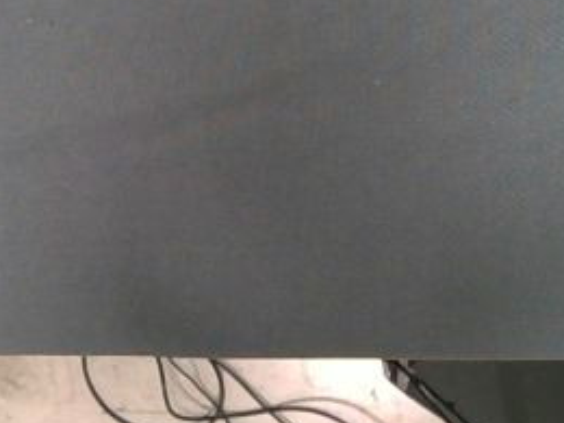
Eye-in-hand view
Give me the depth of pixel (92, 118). roughly 19.5 cm
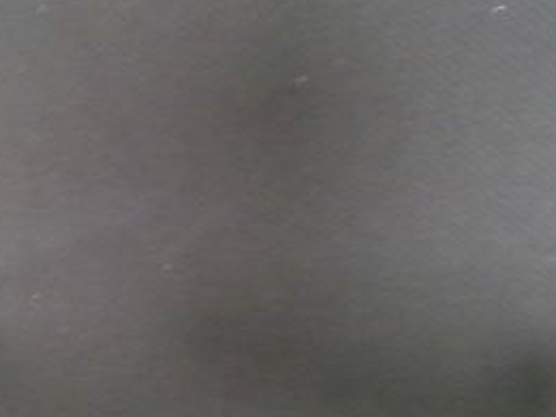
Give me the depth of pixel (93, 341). roughly 14.4 cm
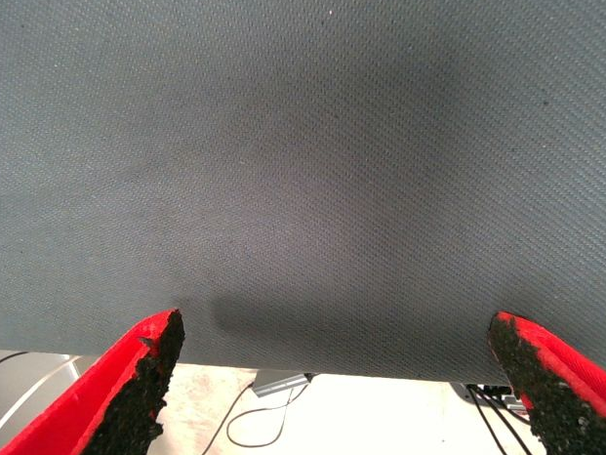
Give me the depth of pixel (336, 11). roughly 9.4 cm
